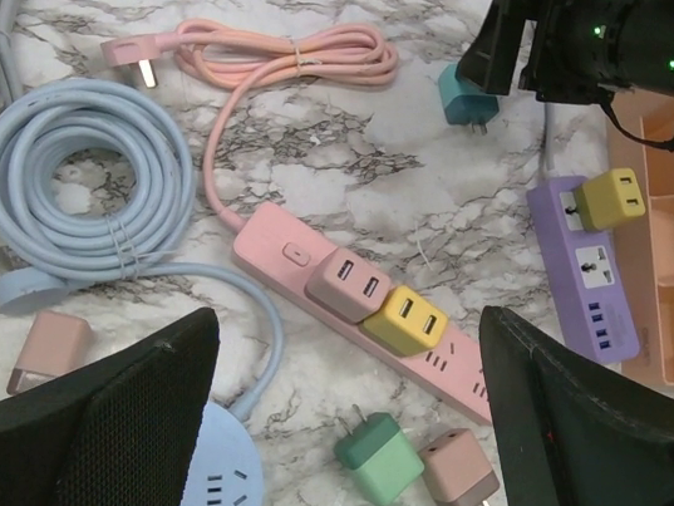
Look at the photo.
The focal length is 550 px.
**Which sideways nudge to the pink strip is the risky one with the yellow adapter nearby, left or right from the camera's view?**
right

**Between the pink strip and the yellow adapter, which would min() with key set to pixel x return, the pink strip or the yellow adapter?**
the pink strip

